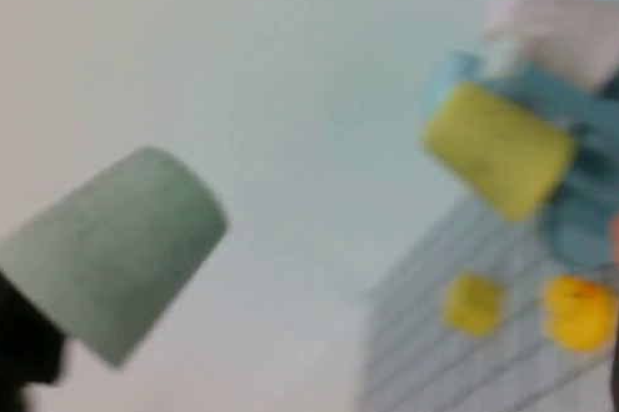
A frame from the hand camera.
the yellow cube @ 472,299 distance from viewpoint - 61.1 centimetres.
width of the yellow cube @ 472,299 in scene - 4.6 centimetres.
